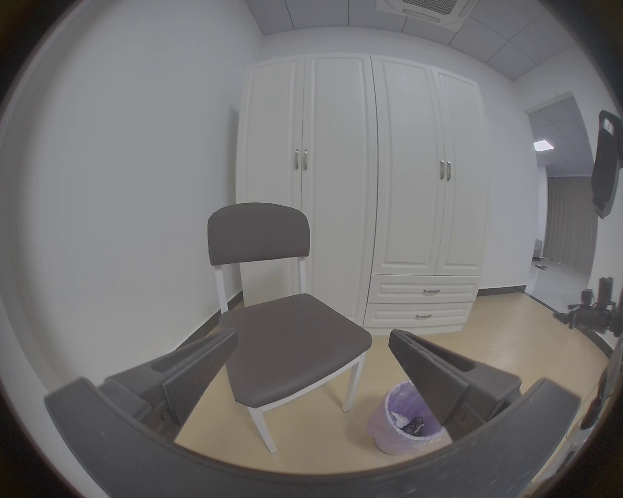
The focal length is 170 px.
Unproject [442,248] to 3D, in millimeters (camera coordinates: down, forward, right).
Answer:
(-11, 822, 756)

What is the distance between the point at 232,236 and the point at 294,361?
0.414 meters

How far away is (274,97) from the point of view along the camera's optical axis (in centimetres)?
75.5

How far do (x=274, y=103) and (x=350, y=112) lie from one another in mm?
434

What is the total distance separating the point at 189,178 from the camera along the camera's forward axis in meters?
0.779

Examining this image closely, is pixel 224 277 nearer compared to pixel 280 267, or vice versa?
pixel 280 267

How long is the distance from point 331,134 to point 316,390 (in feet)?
4.167

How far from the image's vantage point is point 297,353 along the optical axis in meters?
0.377

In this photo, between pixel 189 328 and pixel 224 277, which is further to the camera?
pixel 224 277

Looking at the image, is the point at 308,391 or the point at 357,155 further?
the point at 357,155

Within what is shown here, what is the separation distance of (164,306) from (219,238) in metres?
0.563

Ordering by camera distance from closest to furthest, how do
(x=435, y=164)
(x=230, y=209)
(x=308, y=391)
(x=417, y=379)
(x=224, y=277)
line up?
(x=417, y=379)
(x=308, y=391)
(x=230, y=209)
(x=435, y=164)
(x=224, y=277)

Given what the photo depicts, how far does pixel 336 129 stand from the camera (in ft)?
2.510

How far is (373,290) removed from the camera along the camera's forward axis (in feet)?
3.045

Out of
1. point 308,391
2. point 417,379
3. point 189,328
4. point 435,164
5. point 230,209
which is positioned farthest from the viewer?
point 189,328

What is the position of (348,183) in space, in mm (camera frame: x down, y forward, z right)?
(-345, 824, 195)

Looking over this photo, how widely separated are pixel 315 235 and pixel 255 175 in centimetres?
48.1

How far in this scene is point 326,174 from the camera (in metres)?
0.829

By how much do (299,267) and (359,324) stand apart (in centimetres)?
60.3

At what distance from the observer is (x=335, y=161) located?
31.75 inches

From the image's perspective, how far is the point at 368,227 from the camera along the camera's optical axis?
2.820 feet

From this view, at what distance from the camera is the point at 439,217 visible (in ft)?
2.588

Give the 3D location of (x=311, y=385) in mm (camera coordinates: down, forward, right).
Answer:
(337, 347, 0)
